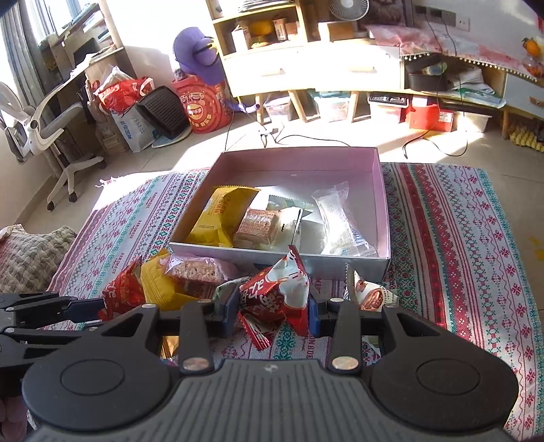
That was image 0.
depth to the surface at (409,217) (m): 0.30
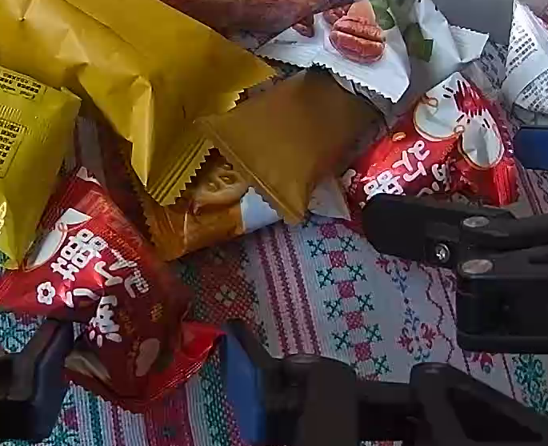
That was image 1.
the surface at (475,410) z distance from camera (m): 0.09
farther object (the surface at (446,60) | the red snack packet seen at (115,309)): surface at (446,60)
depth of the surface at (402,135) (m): 0.21
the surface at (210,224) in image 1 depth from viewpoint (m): 0.19
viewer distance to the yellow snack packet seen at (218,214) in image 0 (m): 0.30
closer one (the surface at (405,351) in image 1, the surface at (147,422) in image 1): surface at (147,422) in image 1
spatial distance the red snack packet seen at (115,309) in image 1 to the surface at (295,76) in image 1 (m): 0.12
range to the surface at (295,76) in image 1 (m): 0.21
